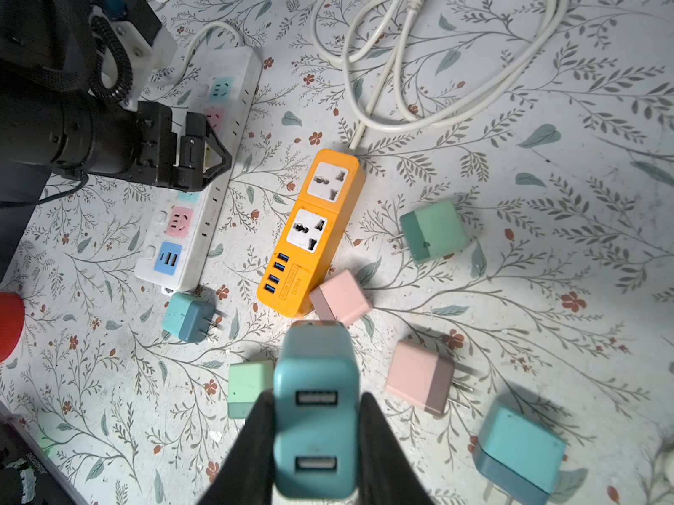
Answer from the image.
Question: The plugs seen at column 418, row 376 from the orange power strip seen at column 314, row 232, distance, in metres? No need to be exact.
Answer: 0.15 metres

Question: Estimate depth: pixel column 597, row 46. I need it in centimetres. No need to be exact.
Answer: 26 centimetres

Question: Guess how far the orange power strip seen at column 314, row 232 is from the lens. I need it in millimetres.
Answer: 273 millimetres

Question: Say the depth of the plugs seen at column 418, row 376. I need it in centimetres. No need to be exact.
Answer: 23 centimetres

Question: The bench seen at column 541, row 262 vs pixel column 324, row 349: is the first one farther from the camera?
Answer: Yes

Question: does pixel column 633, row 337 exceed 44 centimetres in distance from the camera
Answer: No

